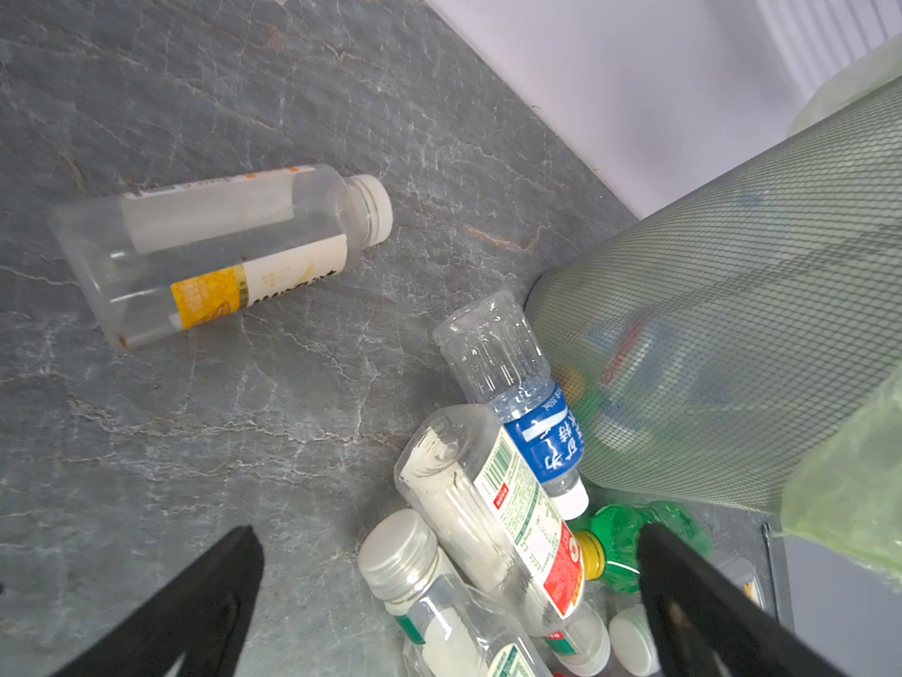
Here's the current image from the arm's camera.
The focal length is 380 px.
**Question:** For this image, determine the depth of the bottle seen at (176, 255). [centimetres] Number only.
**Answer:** 15.5

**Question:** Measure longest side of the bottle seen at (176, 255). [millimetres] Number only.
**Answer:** 147

